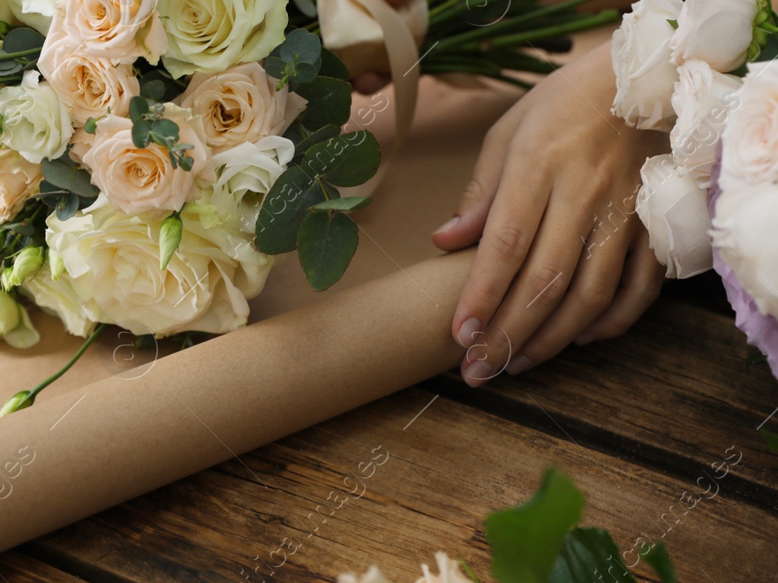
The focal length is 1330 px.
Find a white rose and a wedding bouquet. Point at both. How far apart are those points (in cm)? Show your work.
White rose: pixel (141, 281), depth ≈ 64.7 cm
Wedding bouquet: pixel (137, 79), depth ≈ 64.8 cm
Offset in the image plane ≈ 9.9 cm
Depth offset = 64.8 − 64.7 = 0.1 cm
Straight-line distance = √(offset in the image plane² + depth offset²) = √(9.9² + 0.1²) = 9.9 cm
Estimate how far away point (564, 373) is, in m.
0.696
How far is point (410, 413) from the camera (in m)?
0.674
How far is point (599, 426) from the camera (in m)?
0.664
